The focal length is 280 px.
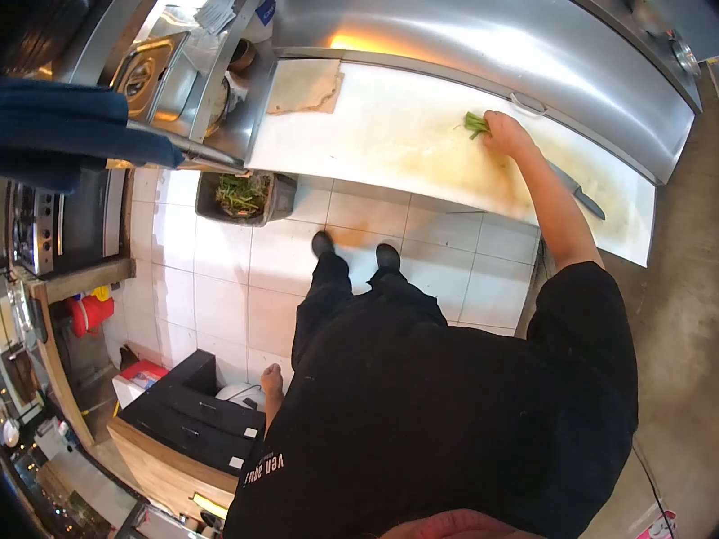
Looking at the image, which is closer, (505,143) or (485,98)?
(505,143)

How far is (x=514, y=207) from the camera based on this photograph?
525mm

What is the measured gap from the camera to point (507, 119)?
0.418 m

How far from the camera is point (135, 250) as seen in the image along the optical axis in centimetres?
138.2

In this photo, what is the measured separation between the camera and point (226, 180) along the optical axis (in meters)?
0.966

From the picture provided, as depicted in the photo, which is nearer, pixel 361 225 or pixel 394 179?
pixel 394 179

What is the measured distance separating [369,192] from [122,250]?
1.713 meters

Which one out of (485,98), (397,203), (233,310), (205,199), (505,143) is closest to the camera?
(505,143)

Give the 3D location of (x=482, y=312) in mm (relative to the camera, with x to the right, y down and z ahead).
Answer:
(677, 240, 1419)

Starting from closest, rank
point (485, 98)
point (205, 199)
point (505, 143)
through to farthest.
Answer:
point (505, 143) → point (485, 98) → point (205, 199)

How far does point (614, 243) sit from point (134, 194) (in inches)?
92.02

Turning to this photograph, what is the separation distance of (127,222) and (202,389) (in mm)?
1186

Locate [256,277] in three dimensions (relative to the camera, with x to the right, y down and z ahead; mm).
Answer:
(-544, 43, 1399)

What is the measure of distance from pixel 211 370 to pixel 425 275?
1.338 meters

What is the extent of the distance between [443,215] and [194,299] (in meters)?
1.475

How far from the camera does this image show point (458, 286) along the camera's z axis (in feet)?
4.568

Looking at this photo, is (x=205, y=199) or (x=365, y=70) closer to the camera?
(x=365, y=70)

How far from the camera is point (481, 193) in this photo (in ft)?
1.707

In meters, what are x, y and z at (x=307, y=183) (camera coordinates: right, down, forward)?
(-0.259, -0.420, 1.309)

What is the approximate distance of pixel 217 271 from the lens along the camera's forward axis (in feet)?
4.605

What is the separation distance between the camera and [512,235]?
1.198 m

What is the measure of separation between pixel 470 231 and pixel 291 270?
0.913 metres

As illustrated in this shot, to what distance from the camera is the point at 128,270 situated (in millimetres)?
1344
